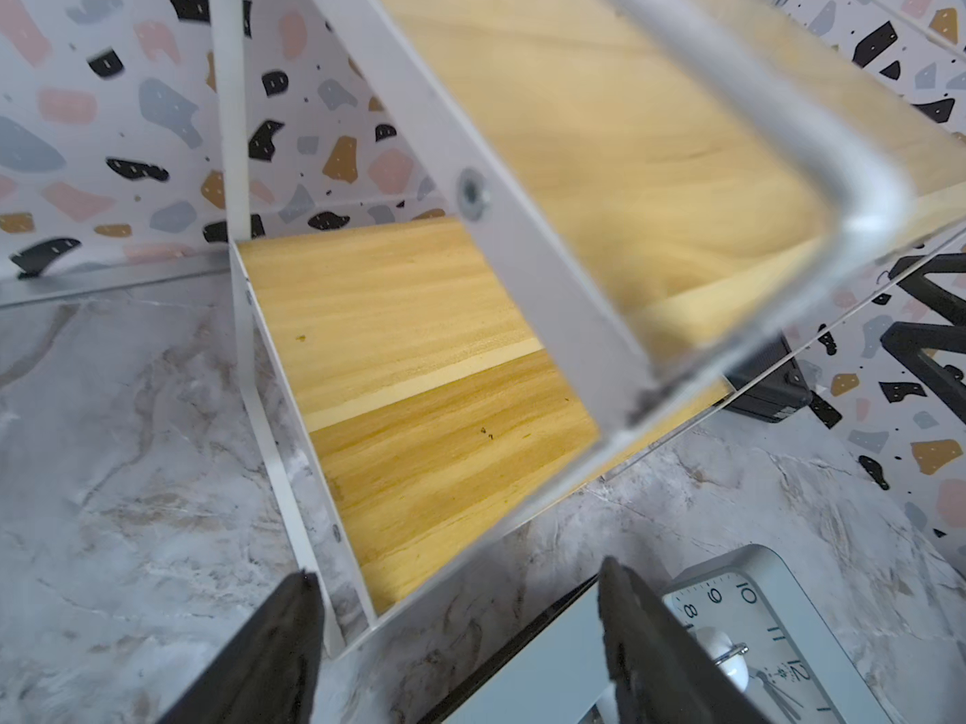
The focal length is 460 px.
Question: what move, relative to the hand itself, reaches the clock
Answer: 20.3 centimetres to the right; 23.2 centimetres down; 15.6 centimetres forward

